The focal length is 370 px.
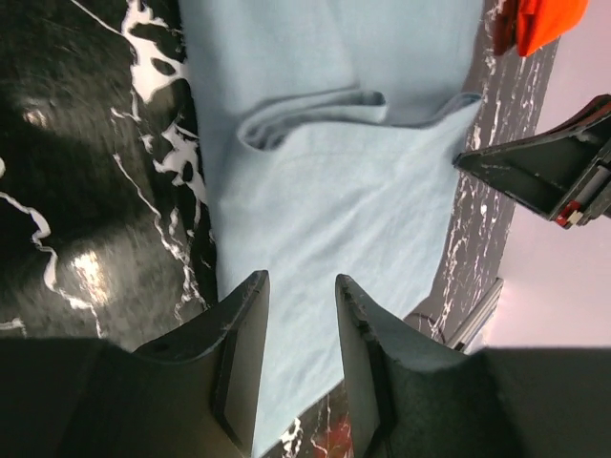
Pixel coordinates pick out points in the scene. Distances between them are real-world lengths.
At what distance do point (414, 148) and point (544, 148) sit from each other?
11.1 centimetres

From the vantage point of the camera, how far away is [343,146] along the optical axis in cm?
19.5

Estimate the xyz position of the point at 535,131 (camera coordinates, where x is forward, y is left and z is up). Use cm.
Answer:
(59.9, -37.1, 16.5)

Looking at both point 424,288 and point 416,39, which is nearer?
point 416,39

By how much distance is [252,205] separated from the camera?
6.68 inches

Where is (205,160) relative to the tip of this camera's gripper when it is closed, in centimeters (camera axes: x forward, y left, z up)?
(0.9, 4.1, 5.0)

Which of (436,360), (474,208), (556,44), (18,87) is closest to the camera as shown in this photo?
(436,360)

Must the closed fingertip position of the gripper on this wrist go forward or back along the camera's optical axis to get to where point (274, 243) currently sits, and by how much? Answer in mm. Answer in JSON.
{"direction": "forward", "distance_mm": 47}

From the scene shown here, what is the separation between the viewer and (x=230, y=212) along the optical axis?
163 millimetres

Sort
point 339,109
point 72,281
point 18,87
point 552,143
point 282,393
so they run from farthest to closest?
point 552,143, point 282,393, point 339,109, point 72,281, point 18,87

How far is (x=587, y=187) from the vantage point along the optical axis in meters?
0.268

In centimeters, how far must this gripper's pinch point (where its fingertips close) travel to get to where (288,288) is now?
6.9

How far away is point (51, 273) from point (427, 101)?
25.6 cm

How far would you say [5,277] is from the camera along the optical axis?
125 mm

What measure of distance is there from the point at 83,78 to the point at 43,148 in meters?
0.027

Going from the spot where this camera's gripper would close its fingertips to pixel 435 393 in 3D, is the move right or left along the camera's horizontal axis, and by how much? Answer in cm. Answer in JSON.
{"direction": "right", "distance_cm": 1.8}

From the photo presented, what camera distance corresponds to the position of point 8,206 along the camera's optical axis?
0.391ft

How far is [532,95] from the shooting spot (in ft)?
1.687

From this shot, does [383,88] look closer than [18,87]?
No

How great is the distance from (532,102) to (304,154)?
496mm

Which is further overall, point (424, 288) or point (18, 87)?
point (424, 288)

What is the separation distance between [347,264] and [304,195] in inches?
3.17

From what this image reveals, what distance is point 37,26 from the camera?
110 millimetres

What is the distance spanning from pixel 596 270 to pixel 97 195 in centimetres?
80.8

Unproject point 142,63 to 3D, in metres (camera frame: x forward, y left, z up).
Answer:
(0.135, 0.060, 0.062)

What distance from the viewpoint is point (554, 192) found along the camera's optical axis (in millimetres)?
282

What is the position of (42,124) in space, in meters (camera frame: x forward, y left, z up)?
(0.119, 0.085, 0.035)
